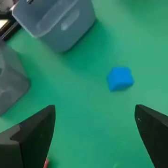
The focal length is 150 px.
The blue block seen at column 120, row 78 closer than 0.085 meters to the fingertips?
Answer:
no
